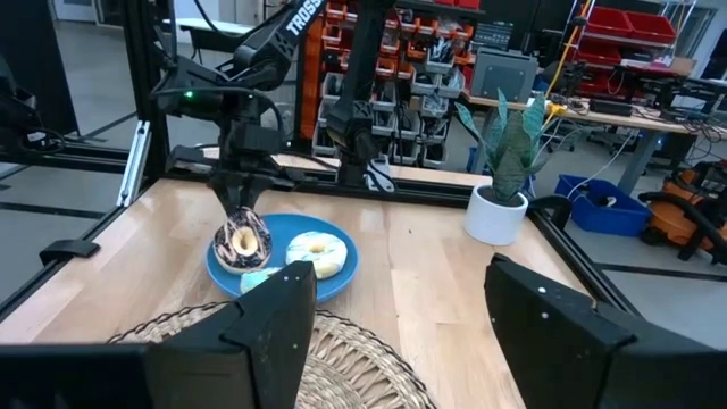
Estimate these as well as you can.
Q: Compare point (x=150, y=72) with point (x=473, y=340): which one is closer to the camera?
A: point (x=473, y=340)
Q: i need the depth for point (x=21, y=316)
Measure in cm.
A: 37.7
Q: Check: point (x=143, y=50) nearer than 26 centimetres to camera? Yes or no?
A: No.
Q: Tell me how far into the scene point (x=506, y=78) sits, measured from the camera. Measure in cm.
A: 212.7
Q: Check which of point (x=510, y=35) and point (x=563, y=268) is farther from the camera.
A: point (x=510, y=35)
Q: how far away is point (x=506, y=78) from point (x=563, y=268)
Measure in cm.
A: 182.6
Q: Give an estimate of the distance between point (x=473, y=340) and point (x=150, y=72). Measure in cm.
A: 62.9
